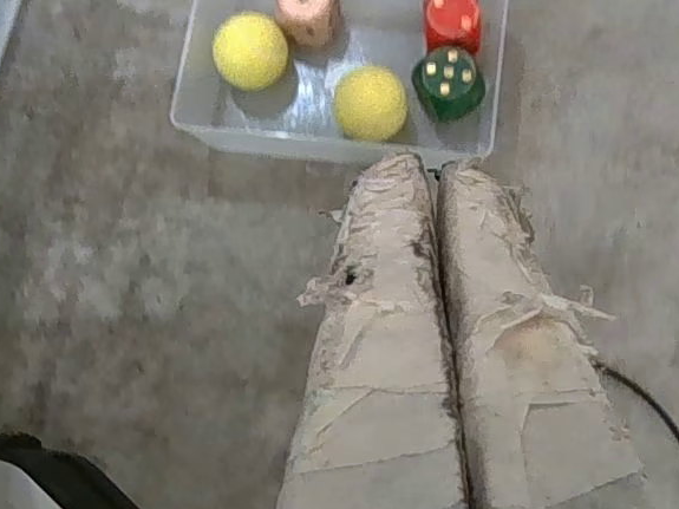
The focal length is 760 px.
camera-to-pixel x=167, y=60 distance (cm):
72.3
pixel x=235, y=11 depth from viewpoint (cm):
72.1
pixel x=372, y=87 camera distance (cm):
63.2
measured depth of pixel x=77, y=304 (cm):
68.4
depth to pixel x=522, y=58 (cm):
68.5
